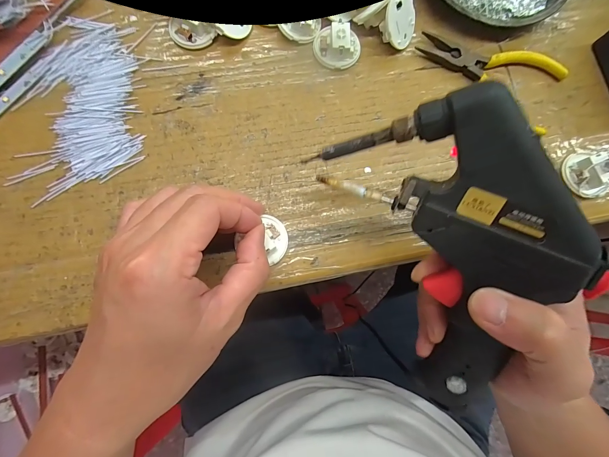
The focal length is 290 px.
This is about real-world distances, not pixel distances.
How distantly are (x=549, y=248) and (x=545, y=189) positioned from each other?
28 millimetres

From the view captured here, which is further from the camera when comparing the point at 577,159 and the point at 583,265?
the point at 577,159

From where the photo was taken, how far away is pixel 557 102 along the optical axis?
0.808 feet

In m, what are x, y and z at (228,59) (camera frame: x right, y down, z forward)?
(-0.062, -0.138, 0.237)

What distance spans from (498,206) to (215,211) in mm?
140

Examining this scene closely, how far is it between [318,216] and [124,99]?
0.573 ft

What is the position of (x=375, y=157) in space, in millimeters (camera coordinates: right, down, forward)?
(57, -57, 233)

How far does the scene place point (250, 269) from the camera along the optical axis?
174 mm

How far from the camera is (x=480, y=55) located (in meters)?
0.242

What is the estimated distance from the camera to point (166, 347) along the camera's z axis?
13.3 cm

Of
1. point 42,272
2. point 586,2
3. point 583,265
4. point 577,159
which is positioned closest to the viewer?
point 583,265

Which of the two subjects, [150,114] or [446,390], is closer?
[446,390]

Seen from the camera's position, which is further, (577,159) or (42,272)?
(577,159)

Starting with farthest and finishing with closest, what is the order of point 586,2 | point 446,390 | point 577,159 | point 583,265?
point 586,2 → point 577,159 → point 446,390 → point 583,265

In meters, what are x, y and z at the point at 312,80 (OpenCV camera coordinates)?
(0.007, -0.123, 0.240)

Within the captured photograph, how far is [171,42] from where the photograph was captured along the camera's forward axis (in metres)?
0.234

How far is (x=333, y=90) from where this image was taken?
0.240m

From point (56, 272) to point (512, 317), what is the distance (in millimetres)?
285

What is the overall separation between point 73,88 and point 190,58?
9.0 cm

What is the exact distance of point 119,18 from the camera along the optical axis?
23.7cm

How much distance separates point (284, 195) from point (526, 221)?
15.1 centimetres

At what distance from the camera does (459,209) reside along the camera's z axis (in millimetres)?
143

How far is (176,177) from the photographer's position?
22.3 centimetres
